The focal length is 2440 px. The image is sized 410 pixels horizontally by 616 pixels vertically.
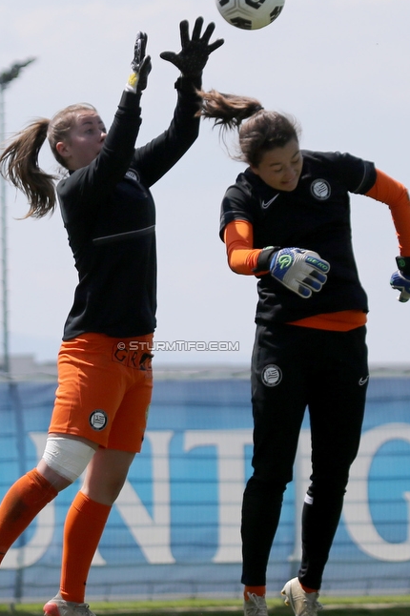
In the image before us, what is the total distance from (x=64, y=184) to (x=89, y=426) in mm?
1124

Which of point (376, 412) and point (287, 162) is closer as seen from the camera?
point (287, 162)

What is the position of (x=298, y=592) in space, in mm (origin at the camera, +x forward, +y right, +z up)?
(11189, 432, -1308)

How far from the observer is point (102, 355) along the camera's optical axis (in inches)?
417

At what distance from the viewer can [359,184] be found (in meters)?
11.1

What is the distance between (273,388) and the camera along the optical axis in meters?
10.7

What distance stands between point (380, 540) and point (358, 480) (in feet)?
2.12

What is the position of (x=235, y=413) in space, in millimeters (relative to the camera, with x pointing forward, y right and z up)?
(23445, 298, -1014)

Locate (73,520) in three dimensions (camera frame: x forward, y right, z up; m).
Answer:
(11.07, -0.60, -0.97)

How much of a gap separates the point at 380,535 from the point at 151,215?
12.4 metres

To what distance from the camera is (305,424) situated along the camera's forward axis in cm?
2208

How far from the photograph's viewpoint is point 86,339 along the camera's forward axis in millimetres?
10635

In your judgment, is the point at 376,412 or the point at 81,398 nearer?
the point at 81,398

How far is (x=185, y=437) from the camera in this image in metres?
23.3

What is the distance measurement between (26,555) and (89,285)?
11997 millimetres

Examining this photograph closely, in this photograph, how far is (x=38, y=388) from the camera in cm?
2327

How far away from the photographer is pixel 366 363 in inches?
439

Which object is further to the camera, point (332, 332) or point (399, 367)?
point (399, 367)

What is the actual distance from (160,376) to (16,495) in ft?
42.1

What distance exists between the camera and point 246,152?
10718 millimetres

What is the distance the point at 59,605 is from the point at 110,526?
12.0m
